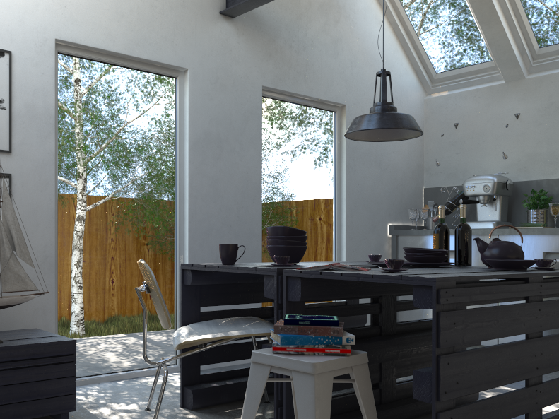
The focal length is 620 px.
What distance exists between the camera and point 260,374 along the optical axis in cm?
227

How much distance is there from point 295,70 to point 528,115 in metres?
2.08

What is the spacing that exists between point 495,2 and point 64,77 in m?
3.53

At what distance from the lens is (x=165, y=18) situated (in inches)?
167

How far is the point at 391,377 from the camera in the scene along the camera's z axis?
325cm

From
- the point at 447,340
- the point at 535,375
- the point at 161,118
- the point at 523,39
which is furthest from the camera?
the point at 523,39

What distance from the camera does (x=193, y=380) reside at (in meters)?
3.36

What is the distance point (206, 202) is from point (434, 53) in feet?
9.77

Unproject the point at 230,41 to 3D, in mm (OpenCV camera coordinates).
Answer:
(-353, -1240, 4636)

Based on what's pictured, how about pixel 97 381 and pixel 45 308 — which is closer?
pixel 45 308

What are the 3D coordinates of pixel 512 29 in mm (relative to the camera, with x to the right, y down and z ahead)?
(1942, -1491, 5440)

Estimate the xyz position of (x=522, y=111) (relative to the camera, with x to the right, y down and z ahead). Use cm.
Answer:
(210, -84, 562)

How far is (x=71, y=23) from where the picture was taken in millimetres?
3763

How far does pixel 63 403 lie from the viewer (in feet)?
9.69

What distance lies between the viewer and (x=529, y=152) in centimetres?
555

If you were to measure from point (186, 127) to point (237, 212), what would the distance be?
0.73m

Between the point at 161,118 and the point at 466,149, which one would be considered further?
the point at 466,149

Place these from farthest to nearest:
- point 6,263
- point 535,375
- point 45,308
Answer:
point 45,308
point 6,263
point 535,375

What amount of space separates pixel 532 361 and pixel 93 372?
2574 millimetres

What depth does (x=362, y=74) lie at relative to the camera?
5.69 metres

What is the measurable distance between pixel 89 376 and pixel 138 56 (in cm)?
212

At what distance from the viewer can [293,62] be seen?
5.09 m

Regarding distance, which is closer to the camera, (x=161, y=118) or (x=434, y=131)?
(x=161, y=118)
